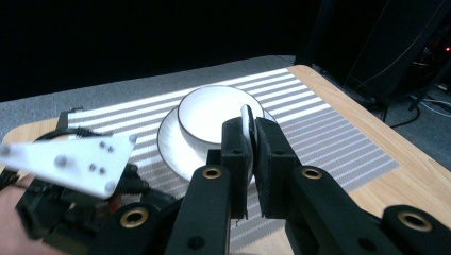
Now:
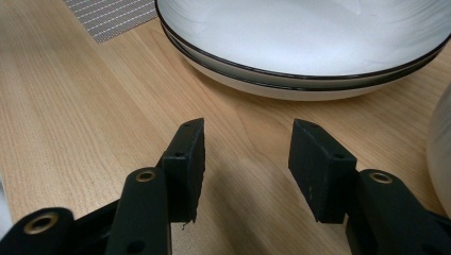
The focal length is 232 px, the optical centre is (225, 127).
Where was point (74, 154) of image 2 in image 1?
out of view
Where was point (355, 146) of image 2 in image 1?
out of view
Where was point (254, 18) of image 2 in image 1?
out of view
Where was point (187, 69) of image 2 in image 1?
out of view
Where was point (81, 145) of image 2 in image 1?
out of view
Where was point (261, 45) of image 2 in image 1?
out of view
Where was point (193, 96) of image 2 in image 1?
out of view
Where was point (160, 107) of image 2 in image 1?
out of view
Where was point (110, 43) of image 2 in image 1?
out of view
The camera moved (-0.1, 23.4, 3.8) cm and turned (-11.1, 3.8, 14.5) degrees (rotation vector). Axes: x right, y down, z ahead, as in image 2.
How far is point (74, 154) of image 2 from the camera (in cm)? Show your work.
In image 1: out of view, so can't triangulate
Estimated depth ≈ 12.9 cm
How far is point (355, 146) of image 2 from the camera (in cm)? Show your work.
In image 1: out of view, so can't triangulate
Estimated depth ≈ 12.3 cm
